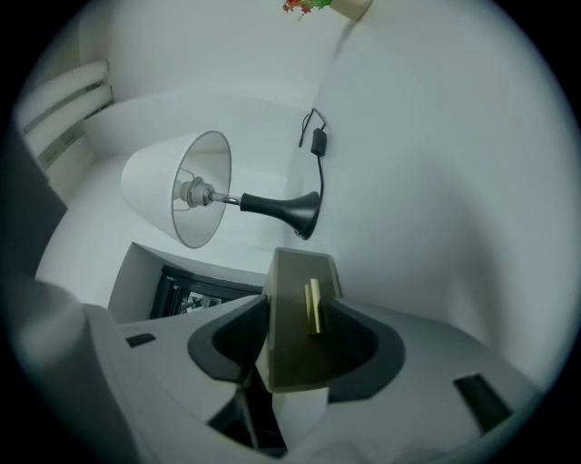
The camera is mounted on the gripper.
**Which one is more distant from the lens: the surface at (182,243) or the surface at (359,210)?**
The surface at (182,243).

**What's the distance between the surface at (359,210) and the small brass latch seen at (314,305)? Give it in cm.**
Around 9.7 cm.

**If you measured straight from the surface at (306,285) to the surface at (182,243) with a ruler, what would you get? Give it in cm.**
Around 19.4 cm.

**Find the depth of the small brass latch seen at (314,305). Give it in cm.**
Around 11.0 cm.

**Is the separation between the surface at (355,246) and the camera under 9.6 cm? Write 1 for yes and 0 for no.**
0

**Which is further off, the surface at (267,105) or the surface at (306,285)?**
The surface at (267,105).

